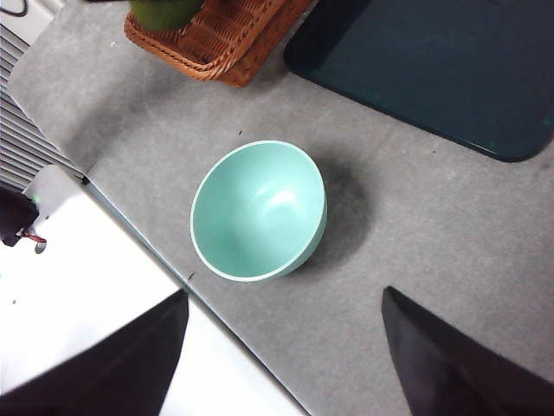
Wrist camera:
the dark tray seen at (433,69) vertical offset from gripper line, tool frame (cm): 5.9 up
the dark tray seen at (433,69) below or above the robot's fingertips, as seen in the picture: above
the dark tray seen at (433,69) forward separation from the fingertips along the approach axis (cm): 26.8
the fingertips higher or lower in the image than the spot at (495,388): higher
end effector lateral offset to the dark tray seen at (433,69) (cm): 13.3 right
